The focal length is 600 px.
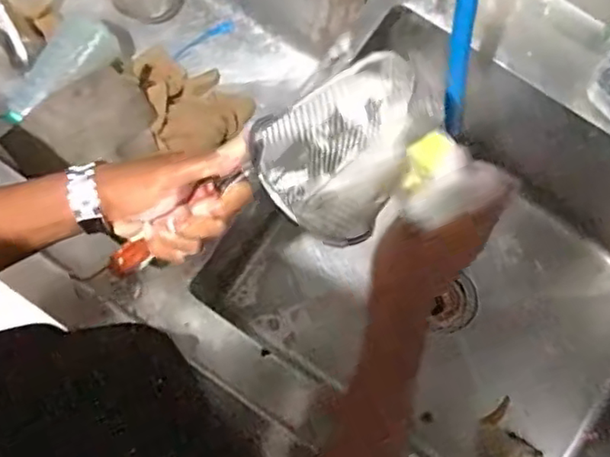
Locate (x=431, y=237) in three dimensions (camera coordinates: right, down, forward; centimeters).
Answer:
(9.5, 0.7, 45.4)

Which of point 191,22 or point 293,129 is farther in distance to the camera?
point 191,22

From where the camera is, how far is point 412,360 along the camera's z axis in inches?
18.62

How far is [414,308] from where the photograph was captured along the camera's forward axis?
0.469 meters

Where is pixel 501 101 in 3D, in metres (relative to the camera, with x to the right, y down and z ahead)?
(0.285, -0.184, 0.873)

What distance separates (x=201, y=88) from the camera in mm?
1039

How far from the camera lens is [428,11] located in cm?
74.9

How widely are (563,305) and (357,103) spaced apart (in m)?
0.692

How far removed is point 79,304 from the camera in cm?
67.7

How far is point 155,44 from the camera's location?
103.8 cm

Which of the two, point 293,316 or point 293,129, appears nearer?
point 293,129

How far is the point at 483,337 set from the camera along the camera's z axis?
99.3cm

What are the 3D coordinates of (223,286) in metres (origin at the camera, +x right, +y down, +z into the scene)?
(-0.126, 0.089, 0.938)

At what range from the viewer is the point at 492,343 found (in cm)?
98.5

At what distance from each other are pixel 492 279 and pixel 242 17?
60.8cm

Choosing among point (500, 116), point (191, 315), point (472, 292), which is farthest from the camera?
point (472, 292)

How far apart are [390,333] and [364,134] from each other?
0.507ft

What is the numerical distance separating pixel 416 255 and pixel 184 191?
0.187m

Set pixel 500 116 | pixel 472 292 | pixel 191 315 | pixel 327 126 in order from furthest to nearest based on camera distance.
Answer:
pixel 472 292
pixel 500 116
pixel 191 315
pixel 327 126

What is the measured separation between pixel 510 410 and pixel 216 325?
1.723 ft

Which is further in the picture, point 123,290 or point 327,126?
point 123,290

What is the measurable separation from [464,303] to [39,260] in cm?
65.1

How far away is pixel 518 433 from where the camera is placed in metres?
0.922
